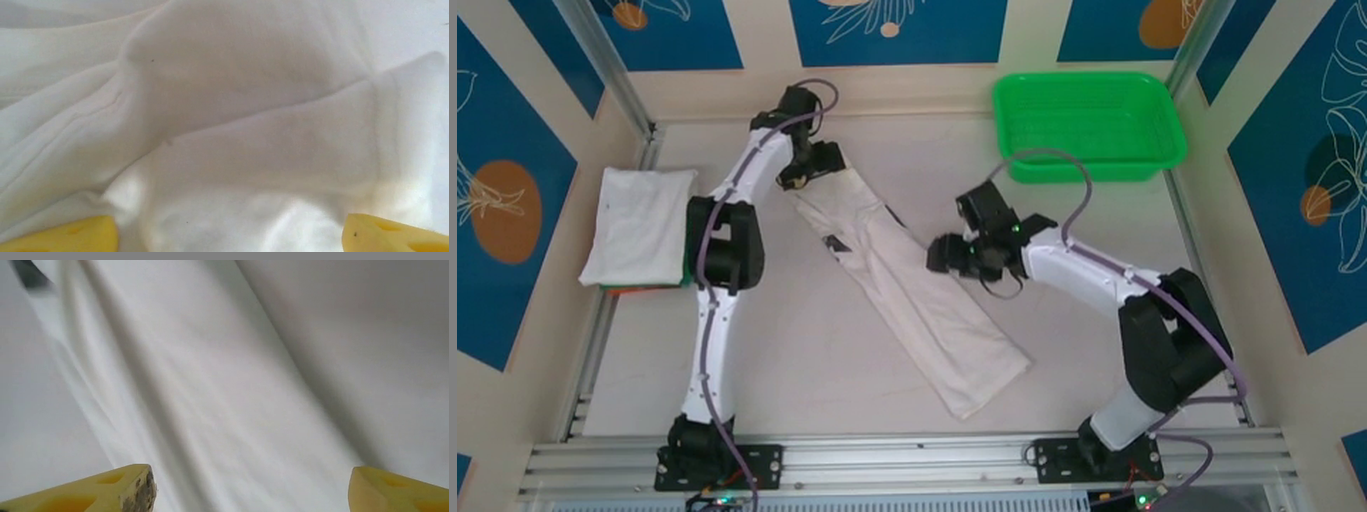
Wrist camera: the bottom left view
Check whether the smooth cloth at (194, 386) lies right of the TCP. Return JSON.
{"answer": false}
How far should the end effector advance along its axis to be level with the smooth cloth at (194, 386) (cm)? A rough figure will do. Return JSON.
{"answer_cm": 10}
